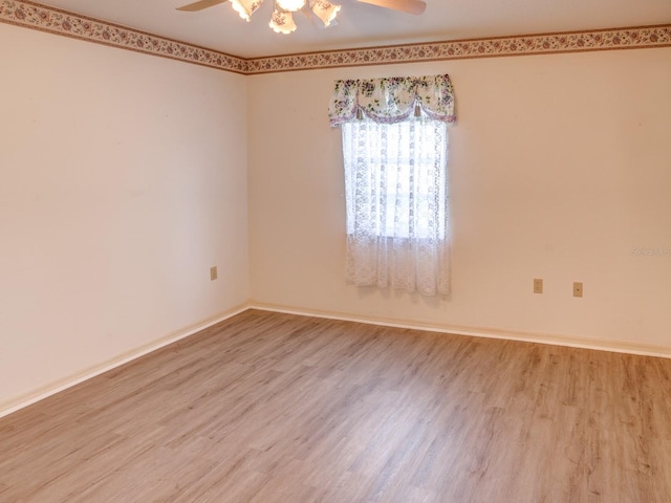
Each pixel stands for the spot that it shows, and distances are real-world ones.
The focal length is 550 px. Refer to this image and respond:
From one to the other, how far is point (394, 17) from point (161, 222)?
7.20 ft

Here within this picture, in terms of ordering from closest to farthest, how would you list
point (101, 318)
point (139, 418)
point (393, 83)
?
point (139, 418)
point (101, 318)
point (393, 83)

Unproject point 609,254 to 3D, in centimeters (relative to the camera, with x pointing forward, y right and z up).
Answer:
(393, 196, -2)

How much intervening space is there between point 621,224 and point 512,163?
87 cm

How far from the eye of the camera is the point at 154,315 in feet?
13.5

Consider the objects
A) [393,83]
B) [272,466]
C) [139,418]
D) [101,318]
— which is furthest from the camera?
[393,83]

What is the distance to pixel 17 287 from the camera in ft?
10.2

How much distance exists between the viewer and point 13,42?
3006 mm

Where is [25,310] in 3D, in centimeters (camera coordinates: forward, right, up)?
(317, -179, -34)

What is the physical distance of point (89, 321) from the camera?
11.7 ft

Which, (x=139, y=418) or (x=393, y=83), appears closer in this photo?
(x=139, y=418)

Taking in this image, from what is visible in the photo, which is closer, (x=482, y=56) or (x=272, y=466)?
(x=272, y=466)

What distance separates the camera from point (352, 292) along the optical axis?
15.7 ft

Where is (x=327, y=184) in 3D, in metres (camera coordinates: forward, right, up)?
(4.76, -0.07, 0.58)

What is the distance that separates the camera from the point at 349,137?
14.9 ft

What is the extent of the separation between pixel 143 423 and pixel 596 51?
3765 millimetres

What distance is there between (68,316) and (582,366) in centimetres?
337

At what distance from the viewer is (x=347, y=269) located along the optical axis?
473 centimetres

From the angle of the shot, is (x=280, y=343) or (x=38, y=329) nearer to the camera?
(x=38, y=329)

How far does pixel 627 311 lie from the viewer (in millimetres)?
3932

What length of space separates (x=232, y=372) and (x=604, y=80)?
3249 mm

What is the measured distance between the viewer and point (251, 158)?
5.04 metres

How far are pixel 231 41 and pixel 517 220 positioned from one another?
2540mm
